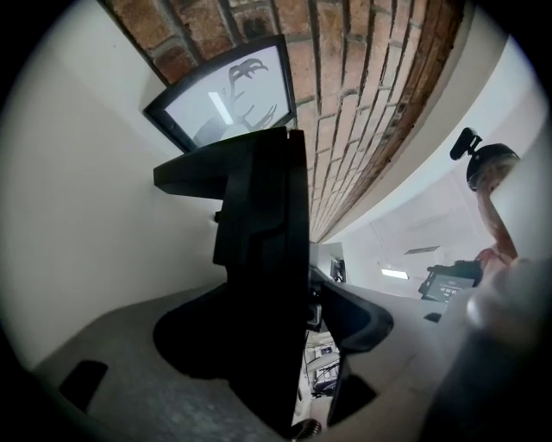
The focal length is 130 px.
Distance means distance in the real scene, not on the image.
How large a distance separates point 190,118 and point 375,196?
0.985 meters

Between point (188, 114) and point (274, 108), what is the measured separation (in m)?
0.142

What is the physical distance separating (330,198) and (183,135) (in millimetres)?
799

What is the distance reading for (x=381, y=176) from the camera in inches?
24.65

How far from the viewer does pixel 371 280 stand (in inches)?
133.41

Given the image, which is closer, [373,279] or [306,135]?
[306,135]

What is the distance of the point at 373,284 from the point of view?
3.307 metres

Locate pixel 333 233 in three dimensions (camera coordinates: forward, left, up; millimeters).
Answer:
(2135, -975, -248)

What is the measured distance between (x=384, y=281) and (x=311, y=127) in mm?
4500

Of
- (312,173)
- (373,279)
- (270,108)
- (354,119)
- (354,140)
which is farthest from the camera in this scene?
(373,279)

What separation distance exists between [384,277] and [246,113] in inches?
180.23

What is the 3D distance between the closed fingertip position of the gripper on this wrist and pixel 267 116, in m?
0.238

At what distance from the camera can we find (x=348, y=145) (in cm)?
37.2

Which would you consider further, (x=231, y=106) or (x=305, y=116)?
(x=305, y=116)

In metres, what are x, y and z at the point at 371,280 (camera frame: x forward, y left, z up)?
(3.391, -3.012, -1.978)

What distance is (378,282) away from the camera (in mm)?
3127

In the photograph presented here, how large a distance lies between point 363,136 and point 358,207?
829 millimetres

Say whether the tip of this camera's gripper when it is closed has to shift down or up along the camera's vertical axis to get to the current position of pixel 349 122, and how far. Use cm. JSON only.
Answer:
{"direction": "up", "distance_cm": 32.0}

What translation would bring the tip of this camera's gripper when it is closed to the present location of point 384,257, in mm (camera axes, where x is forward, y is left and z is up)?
(2845, -2992, -1026)

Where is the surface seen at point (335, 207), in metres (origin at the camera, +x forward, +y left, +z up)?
(1.014, -0.478, 0.095)

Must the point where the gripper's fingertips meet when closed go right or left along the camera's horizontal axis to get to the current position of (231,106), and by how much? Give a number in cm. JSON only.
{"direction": "left", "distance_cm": 6.7}

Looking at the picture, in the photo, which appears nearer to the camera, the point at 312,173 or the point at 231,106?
the point at 231,106

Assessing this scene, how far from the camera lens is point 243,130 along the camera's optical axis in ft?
0.563

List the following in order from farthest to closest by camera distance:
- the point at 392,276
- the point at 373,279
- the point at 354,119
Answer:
1. the point at 373,279
2. the point at 392,276
3. the point at 354,119

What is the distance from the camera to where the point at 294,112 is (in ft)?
0.705

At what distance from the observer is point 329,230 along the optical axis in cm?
230.6

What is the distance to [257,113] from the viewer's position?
0.166 m
